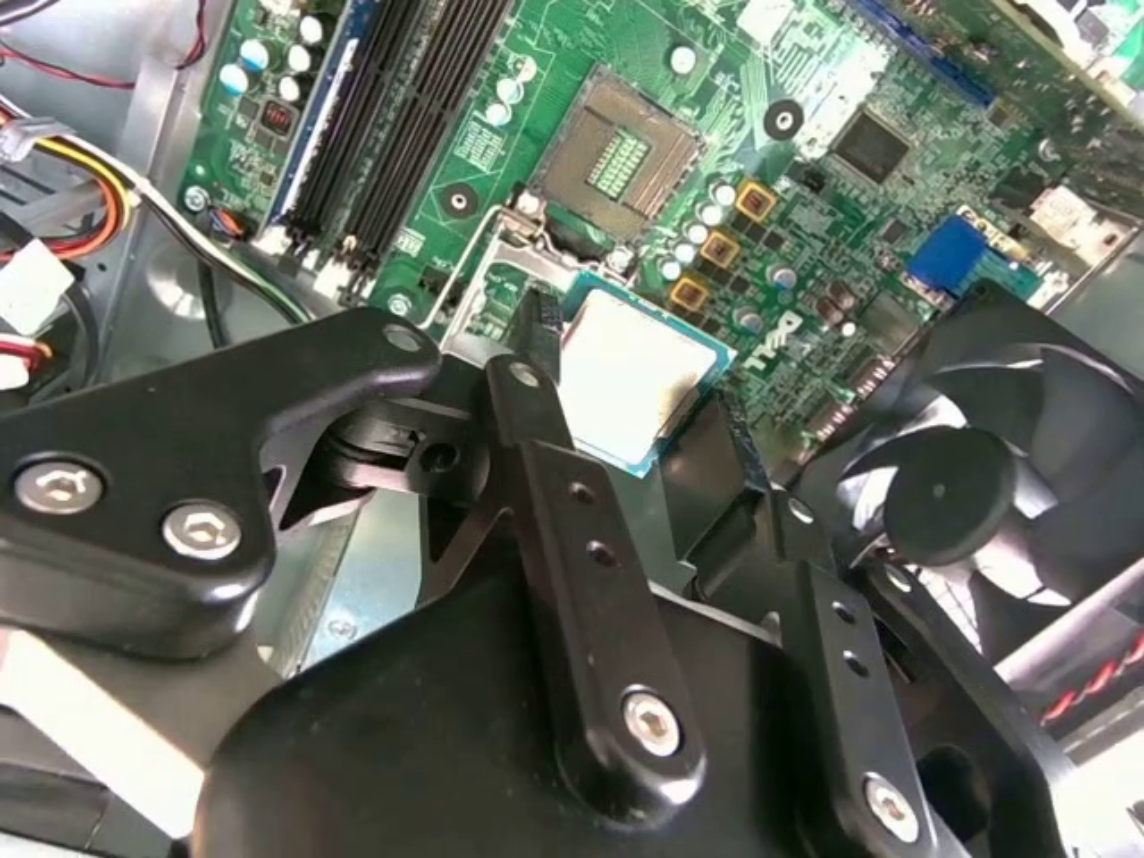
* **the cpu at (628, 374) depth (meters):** 0.152
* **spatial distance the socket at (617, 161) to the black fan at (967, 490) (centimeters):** 13.9
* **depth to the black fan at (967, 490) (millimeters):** 167
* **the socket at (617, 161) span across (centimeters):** 4.0
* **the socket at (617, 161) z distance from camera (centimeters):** 22.4
